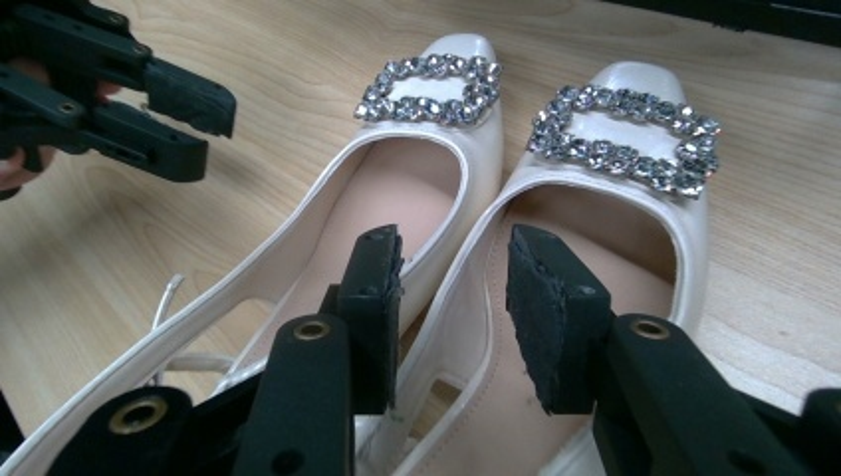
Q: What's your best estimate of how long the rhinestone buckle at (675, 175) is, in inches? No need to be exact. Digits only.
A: 2
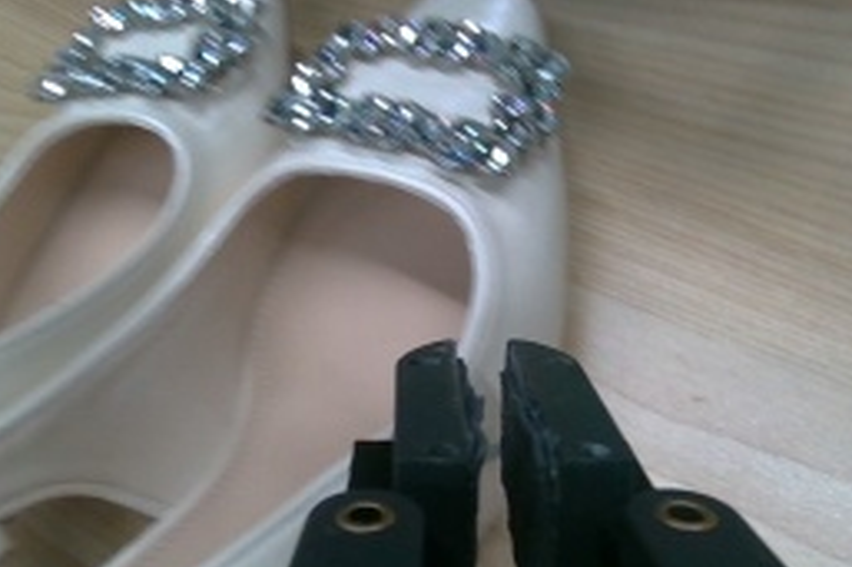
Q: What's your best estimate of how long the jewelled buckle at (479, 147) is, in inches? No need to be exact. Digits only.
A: 2
